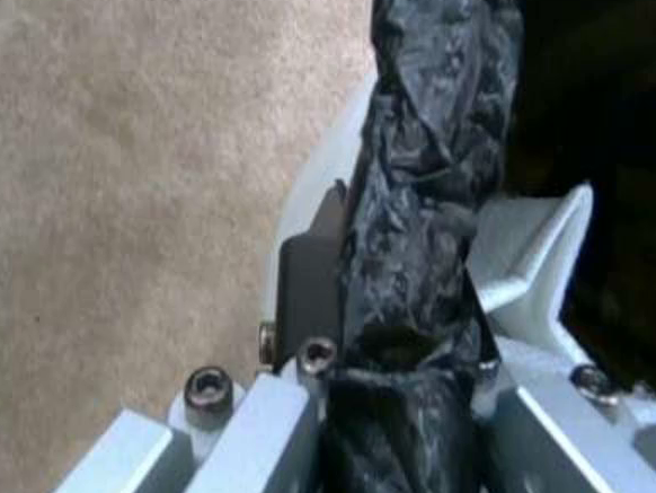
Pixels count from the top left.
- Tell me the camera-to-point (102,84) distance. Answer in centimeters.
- about 47 centimeters
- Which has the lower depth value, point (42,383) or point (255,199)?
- point (42,383)
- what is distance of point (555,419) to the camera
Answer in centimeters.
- about 8 centimeters
